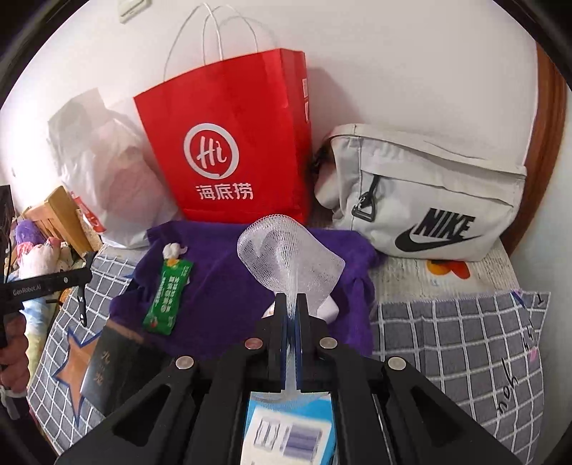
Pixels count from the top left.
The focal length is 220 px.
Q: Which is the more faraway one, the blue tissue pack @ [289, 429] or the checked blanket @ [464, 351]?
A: the checked blanket
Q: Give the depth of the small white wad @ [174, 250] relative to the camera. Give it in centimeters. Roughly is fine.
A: about 33 cm
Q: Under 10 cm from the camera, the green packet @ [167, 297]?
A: nope
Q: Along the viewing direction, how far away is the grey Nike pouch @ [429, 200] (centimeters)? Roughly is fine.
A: about 23 cm
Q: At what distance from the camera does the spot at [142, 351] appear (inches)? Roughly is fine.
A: about 7 in
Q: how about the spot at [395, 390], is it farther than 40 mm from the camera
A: yep
